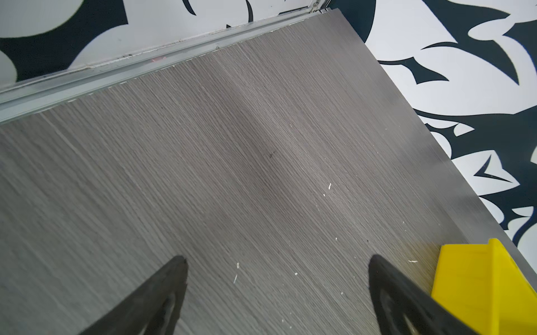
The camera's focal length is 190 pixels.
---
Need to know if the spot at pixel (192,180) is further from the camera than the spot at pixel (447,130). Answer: no
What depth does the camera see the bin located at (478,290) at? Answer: 25.9 cm
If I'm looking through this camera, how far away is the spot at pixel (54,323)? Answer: 12.8 cm
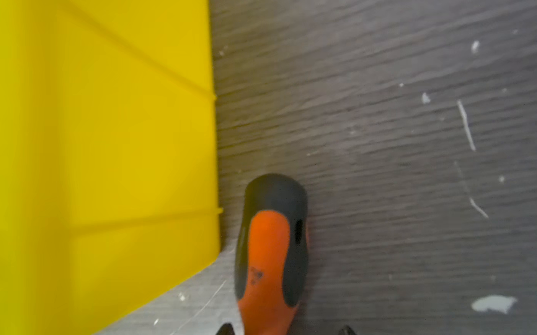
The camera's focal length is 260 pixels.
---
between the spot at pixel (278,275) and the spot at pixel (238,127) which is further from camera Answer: the spot at pixel (238,127)
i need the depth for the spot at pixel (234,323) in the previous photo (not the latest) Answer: 17.3 cm
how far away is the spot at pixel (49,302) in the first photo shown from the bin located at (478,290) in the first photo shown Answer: 46.7 cm
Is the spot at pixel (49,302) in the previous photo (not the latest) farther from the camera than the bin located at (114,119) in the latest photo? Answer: yes
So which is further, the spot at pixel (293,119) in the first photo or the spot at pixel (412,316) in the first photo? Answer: the spot at pixel (293,119) in the first photo
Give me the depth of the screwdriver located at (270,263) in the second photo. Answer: 7.2 cm
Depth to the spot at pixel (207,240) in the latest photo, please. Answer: 9.8 cm
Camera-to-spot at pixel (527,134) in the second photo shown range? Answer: 7.4 cm
